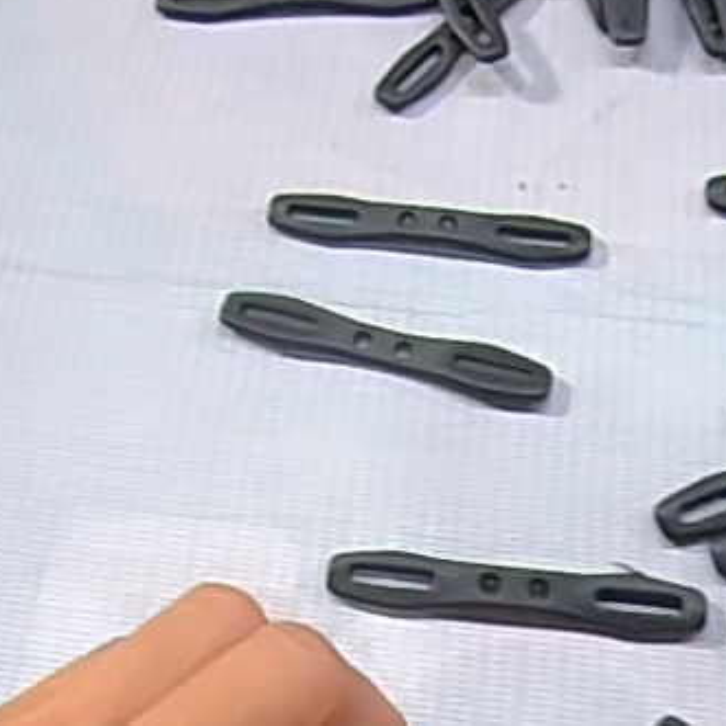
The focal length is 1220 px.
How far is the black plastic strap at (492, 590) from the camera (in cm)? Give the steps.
Endpoints: (327, 573), (707, 615)
Physical size ≈ 7.1 cm
Size in pixels = √((707 − 327)² + (615 − 573)²) = 382 px
Depth = focal length × physical size ÷ size in pixels = 1220 × 7.1 ÷ 382 = 22.7 cm
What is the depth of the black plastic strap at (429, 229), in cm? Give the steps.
Endpoints: (267, 213), (591, 248)
Physical size ≈ 7.0 cm
Size in pixels = √((591 − 267)² + (248 − 213)²) = 326 px
Depth = focal length × physical size ÷ size in pixels = 1220 × 7.0 ÷ 326 = 26.2 cm
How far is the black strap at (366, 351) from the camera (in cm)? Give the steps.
Endpoints: (220, 308), (552, 391)
Physical size ≈ 7.0 cm
Size in pixels = √((552 − 220)² + (391 − 308)²) = 342 px
Depth = focal length × physical size ÷ size in pixels = 1220 × 7.0 ÷ 342 = 25.0 cm
